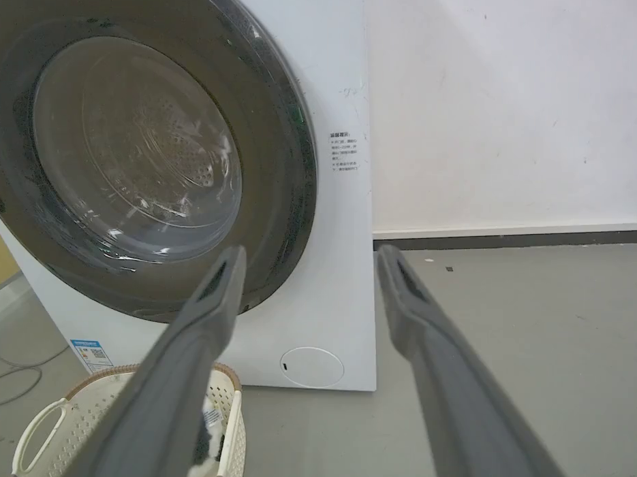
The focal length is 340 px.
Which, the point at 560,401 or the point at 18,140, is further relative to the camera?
the point at 560,401

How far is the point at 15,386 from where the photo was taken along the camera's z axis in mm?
739

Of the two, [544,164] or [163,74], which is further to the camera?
[544,164]

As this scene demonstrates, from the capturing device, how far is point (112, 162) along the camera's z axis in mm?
485

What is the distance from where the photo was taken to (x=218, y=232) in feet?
1.62

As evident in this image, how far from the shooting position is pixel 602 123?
2.655 feet

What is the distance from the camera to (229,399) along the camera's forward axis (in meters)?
0.52

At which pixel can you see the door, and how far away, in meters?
[278,158], 0.373 meters

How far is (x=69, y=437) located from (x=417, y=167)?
36.47 inches

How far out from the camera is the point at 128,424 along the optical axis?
0.179 ft

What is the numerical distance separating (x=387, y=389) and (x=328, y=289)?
28.5 cm

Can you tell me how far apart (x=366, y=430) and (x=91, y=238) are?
557 mm

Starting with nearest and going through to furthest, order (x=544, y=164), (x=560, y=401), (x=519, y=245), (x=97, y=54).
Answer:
(x=97, y=54)
(x=560, y=401)
(x=544, y=164)
(x=519, y=245)

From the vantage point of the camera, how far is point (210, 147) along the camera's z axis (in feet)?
1.50

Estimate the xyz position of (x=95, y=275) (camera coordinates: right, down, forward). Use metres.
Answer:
(-0.346, 0.057, 0.502)

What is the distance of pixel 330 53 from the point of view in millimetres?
343

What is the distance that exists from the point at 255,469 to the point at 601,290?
0.87 meters

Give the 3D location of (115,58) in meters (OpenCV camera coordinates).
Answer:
(-0.243, -0.215, 0.383)
